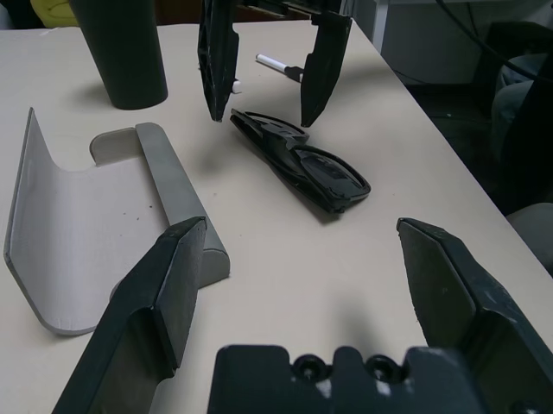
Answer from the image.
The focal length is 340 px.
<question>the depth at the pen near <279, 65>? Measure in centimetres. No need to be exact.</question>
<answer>42</answer>
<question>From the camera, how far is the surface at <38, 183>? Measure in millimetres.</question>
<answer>196</answer>
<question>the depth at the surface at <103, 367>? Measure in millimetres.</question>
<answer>64</answer>
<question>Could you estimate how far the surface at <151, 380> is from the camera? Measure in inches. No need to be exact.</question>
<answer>3</answer>
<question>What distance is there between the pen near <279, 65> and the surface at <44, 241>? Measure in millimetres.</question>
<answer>338</answer>
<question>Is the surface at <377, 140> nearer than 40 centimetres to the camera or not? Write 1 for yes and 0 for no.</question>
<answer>1</answer>
